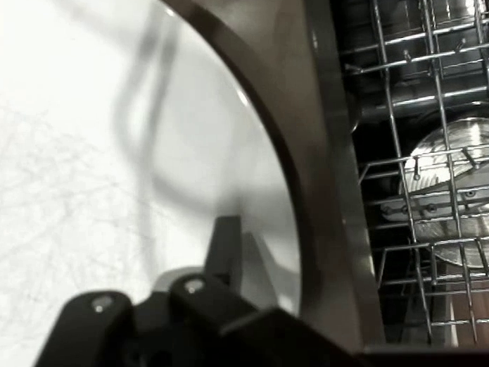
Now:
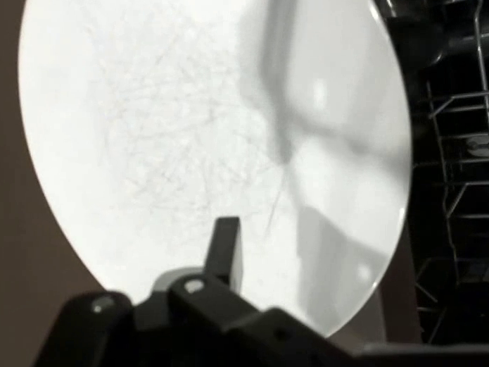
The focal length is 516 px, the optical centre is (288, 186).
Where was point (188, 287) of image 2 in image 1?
on the gripper
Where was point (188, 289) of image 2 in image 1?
on the gripper
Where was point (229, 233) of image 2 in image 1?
on the gripper
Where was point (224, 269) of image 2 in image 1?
on the gripper
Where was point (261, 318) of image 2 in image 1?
on the gripper
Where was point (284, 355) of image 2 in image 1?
on the gripper
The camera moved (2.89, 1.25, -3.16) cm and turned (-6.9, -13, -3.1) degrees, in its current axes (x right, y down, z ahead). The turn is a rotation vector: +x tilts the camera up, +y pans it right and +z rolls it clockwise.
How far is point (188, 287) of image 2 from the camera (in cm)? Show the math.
Match in image 1: it moves with the camera, so can't triangulate
Depth ~ 11.4 cm
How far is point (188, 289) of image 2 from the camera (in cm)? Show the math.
Match in image 1: it moves with the camera, so can't triangulate
Depth ~ 11.3 cm
